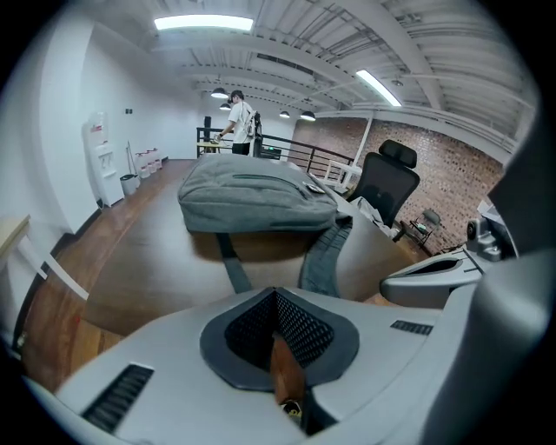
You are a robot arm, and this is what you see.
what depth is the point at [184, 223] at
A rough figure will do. 28 cm.
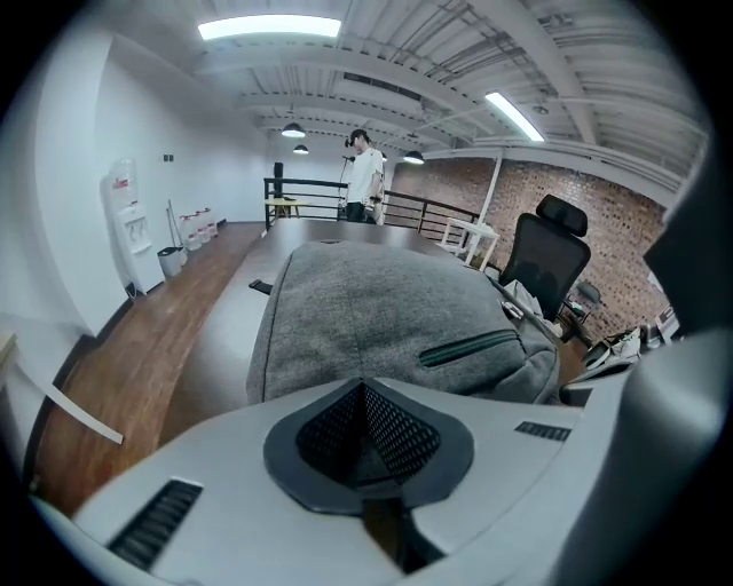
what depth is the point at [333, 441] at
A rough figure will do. 7 cm.
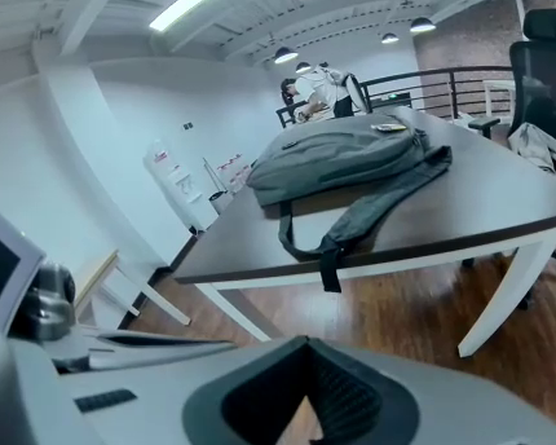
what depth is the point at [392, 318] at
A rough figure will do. 83 cm.
